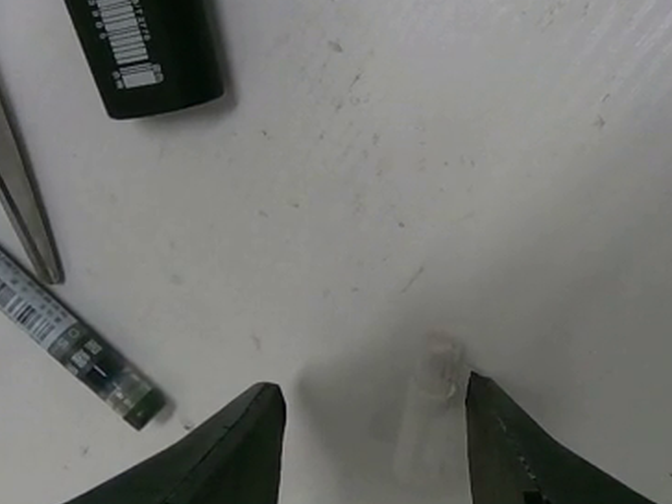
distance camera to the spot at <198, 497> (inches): 3.4
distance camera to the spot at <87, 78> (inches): 6.0
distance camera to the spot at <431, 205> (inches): 5.3
